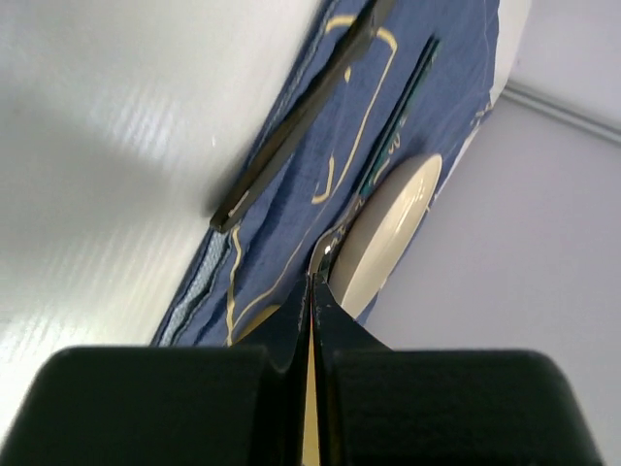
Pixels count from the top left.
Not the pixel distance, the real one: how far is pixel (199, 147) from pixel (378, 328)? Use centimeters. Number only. 87.1
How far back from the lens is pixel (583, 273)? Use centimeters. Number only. 78.4
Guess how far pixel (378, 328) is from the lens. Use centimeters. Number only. 93.4
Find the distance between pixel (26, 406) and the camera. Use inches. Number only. 1.2
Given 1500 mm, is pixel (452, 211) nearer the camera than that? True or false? true
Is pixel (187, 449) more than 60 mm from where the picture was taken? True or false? false
